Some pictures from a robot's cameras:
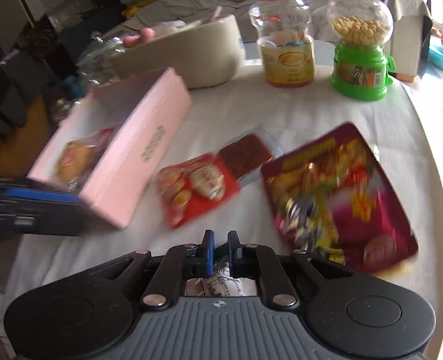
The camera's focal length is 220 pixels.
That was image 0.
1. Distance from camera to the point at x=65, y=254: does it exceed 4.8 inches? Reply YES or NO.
YES
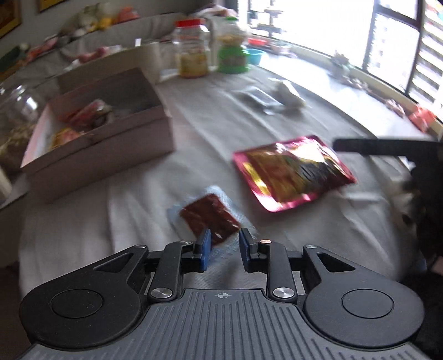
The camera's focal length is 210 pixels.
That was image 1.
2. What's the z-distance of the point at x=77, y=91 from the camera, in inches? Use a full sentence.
Relative to the camera, the point at x=77, y=91 sits at a depth of 11.1 inches.
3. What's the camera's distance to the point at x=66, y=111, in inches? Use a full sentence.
Seen from the camera, the point at x=66, y=111 lies at a depth of 11.4 inches.
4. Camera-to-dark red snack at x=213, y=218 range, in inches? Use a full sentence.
Relative to the camera, the dark red snack at x=213, y=218 sits at a depth of 7.4 inches.
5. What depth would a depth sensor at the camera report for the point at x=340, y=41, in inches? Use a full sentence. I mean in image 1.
The depth at the point at x=340, y=41 is 79.1 inches.
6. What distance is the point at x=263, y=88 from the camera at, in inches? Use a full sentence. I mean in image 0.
The camera sees the point at x=263, y=88 at a depth of 11.4 inches.
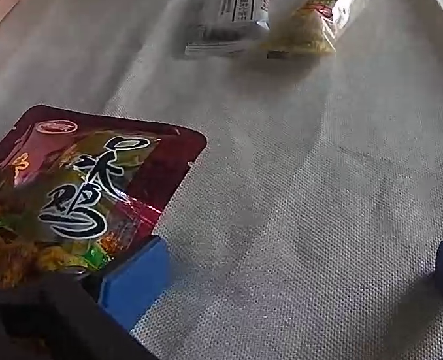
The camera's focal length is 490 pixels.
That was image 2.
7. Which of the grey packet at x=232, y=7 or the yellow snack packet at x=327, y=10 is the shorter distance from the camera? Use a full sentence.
From the camera's viewpoint, the closer of the grey packet at x=232, y=7 and the yellow snack packet at x=327, y=10 is the yellow snack packet.
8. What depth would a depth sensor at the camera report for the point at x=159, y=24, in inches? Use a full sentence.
The distance from the camera to the point at x=159, y=24 is 11.6 inches.
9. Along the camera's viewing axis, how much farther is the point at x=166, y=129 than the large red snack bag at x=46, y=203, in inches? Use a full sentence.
Along the viewing axis, the point at x=166, y=129 lies beyond the large red snack bag at x=46, y=203 by 1.5 inches.
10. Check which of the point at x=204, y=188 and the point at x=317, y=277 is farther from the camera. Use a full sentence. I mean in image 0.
Between the point at x=204, y=188 and the point at x=317, y=277, the object deeper in the scene is the point at x=204, y=188.
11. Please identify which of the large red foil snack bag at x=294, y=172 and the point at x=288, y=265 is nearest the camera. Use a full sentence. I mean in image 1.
Of the large red foil snack bag at x=294, y=172 and the point at x=288, y=265, the shallower in depth is the point at x=288, y=265.
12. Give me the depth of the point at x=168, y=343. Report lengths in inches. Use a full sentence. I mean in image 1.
The camera is separated from the point at x=168, y=343 by 1.6 inches.
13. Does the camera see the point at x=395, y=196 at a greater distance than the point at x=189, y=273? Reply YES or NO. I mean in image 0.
YES
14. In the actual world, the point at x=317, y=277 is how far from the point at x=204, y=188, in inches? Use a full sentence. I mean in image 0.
From the point at x=317, y=277 to the point at x=204, y=188 it is 5.7 inches.
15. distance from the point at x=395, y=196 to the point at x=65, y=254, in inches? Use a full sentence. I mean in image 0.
A string stretched from the point at x=395, y=196 to the point at x=65, y=254 would measure 13.3 inches.
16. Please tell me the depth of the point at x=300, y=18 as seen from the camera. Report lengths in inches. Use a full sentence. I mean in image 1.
In camera coordinates, the point at x=300, y=18 has a depth of 89.0 inches.
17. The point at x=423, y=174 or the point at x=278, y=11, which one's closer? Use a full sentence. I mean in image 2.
Of the point at x=278, y=11 and the point at x=423, y=174, the one in front from the camera's view is the point at x=423, y=174.
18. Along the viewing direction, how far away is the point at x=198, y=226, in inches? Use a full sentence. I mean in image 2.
In camera coordinates, the point at x=198, y=226 has a depth of 6.9 inches.
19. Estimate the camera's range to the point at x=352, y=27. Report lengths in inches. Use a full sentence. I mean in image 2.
Relative to the camera, the point at x=352, y=27 sits at a depth of 10.5 inches.
